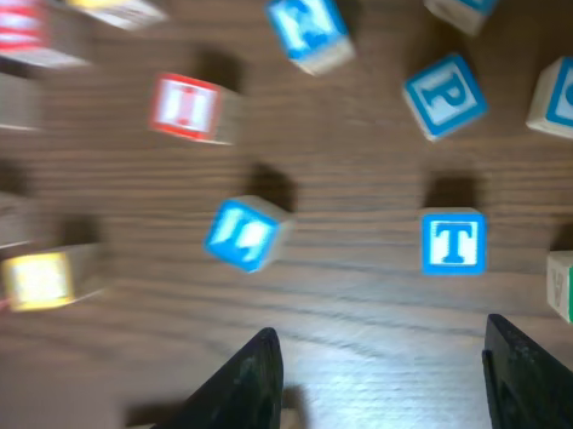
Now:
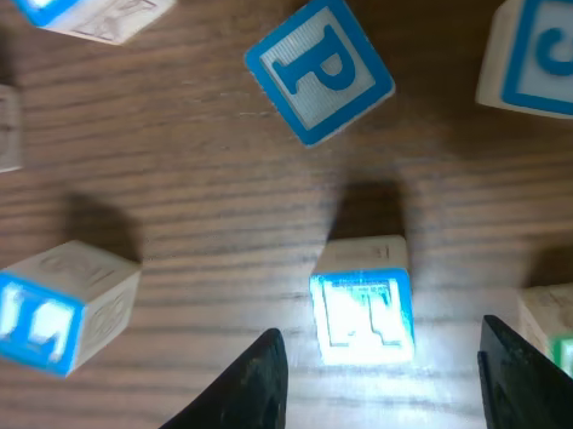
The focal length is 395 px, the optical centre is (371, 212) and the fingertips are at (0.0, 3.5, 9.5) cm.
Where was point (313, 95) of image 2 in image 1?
[441, 107]
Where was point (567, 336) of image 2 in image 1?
out of view
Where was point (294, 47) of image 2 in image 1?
[433, 81]
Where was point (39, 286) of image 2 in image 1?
[252, 210]
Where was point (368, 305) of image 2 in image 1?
[457, 237]
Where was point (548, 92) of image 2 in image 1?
[572, 116]
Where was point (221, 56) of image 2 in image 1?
[370, 86]
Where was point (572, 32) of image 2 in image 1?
out of view
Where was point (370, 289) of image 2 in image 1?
[459, 227]
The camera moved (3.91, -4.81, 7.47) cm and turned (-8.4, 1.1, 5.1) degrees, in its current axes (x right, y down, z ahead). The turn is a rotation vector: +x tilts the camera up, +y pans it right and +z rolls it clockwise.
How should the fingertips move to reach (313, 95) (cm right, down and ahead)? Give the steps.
Same point in image 1: (441, 107)
Lens distortion: small
With the camera's turn undone = (441, 107) rotated by (8.4, -1.1, -5.1) degrees = (424, 37)
Disparity in x = 424 - 313 = 111 px
Pixels from centre = 424 - 371 = 53 px
Depth = (focal length * move right - pixels from centre * move ahead) / disparity = (395 * 3.91 - 53 * 7.47) / 111 = (1544.45 - 395.91) / 111 = 1148.54 / 111 = 10.3 cm
Right of the camera = (x - centre x) * depth / focal length = (313 - 371) * 10.3 / 395 = -1.5 cm
Down from the camera = (y - centre y) * depth / focal length = (95 - 212) * 10.3 / 395 = -3.1 cm
From the fingertips = (right, down, depth) - fingertips = (-1.5, -3.1, 10.3) - (0.0, 3.5, 9.5) = (-1.5, -6.6, 0.8) cm
Between the fingers? no
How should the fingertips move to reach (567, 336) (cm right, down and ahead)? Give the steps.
Same point in image 1: out of view, so can't triangulate
Estimated depth ~ 11.8 cm
Right of the camera = (x - centre x) * depth / focal length = (567 - 371) * 11.8 / 395 = 5.9 cm
Down from the camera = (y - centre y) * depth / focal length = (336 - 212) * 11.8 / 395 = 3.7 cm
From the fingertips = (right, down, depth) - fingertips = (5.9, 3.7, 11.8) - (0.0, 3.5, 9.5) = (5.9, 0.2, 2.3) cm
Between the fingers? no
